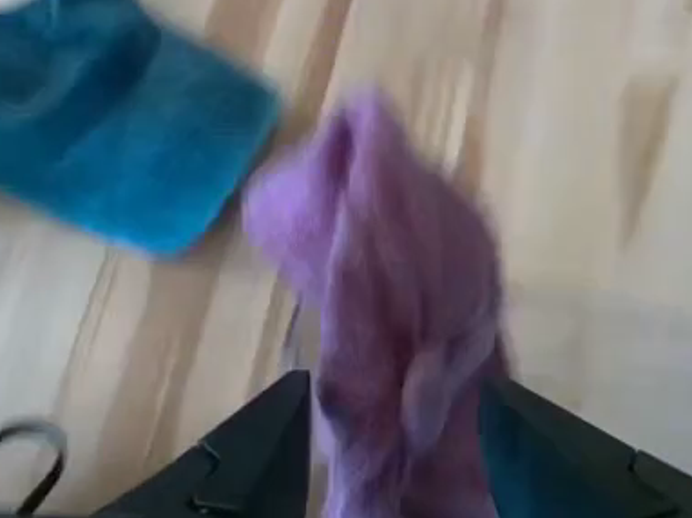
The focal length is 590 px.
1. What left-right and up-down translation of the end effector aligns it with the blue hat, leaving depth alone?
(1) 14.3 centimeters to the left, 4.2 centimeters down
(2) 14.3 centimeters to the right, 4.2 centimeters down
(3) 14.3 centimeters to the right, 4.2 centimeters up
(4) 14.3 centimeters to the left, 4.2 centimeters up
4
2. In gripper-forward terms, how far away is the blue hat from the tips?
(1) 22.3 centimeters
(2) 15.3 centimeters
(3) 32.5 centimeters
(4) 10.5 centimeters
1
